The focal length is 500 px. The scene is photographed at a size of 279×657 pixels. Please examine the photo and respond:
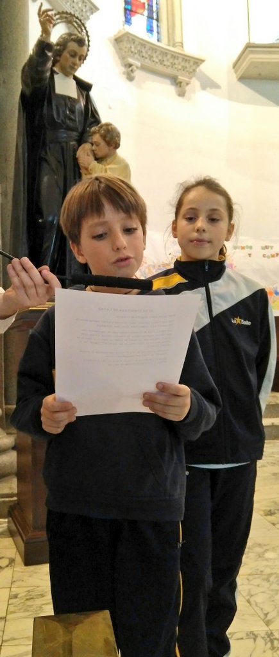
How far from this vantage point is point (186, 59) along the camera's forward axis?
5.26m

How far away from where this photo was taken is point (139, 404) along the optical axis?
740 mm

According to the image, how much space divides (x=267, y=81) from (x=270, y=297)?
2.47 meters

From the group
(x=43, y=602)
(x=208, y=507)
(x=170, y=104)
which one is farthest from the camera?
(x=170, y=104)

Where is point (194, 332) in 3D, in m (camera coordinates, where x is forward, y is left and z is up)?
(0.90, -0.10, -0.01)

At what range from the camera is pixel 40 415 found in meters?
0.80

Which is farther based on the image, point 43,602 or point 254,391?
point 43,602

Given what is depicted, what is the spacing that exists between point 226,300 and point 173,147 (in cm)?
453

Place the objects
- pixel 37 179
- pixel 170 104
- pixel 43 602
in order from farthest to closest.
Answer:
pixel 170 104 > pixel 37 179 > pixel 43 602

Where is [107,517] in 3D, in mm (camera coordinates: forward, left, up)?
(771, 49, -290)

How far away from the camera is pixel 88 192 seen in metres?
0.86

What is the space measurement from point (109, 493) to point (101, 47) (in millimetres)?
5078

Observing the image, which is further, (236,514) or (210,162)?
(210,162)

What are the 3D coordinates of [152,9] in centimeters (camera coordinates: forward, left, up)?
(557, -14, 355)

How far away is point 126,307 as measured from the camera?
0.66m

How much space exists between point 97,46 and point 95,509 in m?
5.06

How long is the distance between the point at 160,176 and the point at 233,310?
433cm

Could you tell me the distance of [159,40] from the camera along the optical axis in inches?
219

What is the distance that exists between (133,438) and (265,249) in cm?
508

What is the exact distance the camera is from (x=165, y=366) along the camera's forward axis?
0.72 metres

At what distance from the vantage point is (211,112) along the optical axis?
5500mm

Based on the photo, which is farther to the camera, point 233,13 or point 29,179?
point 233,13

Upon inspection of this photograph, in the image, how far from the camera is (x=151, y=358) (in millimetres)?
698
